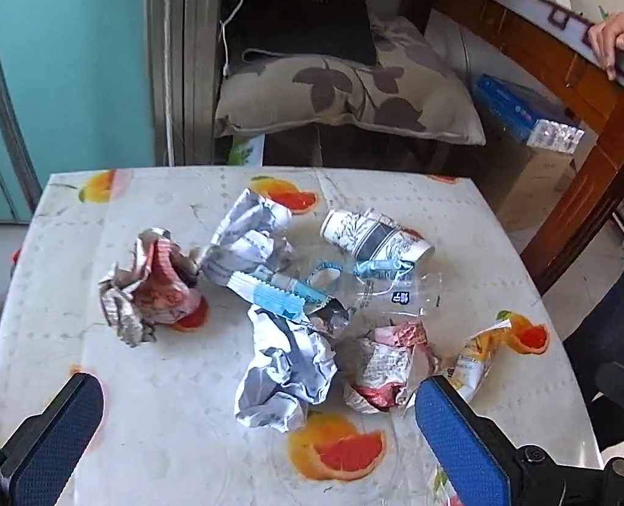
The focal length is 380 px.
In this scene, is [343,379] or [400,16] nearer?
[343,379]

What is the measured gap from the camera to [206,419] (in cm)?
22.7

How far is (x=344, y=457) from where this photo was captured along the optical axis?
23.0 cm

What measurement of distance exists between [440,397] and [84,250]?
1.016ft

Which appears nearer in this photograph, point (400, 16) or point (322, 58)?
point (322, 58)

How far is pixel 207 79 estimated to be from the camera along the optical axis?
366mm

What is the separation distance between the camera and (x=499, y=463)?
0.224 ft

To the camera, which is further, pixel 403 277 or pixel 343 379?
pixel 403 277

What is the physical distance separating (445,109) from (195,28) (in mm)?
491

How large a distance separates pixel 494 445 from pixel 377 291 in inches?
8.96

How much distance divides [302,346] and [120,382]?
133mm

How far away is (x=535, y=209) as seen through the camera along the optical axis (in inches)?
46.61

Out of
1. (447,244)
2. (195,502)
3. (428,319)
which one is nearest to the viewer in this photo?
(195,502)

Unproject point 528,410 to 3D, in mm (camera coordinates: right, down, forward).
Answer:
(205, 140, 281)

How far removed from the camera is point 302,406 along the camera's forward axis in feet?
0.721

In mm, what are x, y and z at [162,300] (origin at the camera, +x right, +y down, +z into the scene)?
(-104, 33, 247)

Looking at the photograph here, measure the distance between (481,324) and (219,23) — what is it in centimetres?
39.9

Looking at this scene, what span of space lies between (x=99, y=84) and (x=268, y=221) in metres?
0.507

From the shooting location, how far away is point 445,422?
0.093m

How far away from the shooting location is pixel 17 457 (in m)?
0.053

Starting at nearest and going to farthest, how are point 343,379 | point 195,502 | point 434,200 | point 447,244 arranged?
point 195,502 < point 343,379 < point 447,244 < point 434,200

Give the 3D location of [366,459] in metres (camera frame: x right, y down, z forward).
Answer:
(0.043, 0.144, 0.233)

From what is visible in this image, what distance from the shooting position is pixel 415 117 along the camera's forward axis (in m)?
0.640
